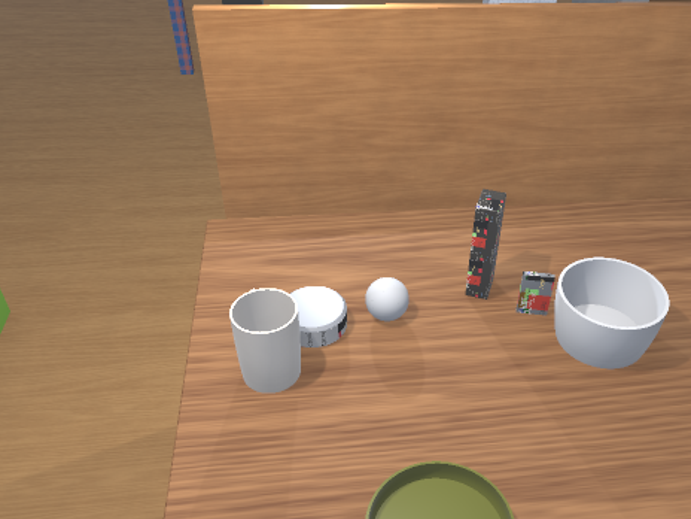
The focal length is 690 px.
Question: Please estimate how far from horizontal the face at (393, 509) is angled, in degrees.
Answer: 0°

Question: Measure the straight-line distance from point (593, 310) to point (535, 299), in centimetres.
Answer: 8.5 cm

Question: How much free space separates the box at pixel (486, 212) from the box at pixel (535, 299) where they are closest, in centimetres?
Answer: 4.1 cm

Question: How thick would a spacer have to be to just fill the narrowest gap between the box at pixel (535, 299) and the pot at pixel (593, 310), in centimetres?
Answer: 0.6 cm

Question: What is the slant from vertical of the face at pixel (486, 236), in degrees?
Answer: 0°

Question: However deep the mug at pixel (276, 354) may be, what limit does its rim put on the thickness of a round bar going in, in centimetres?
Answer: 7.0 cm

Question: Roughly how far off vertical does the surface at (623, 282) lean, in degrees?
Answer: 5°

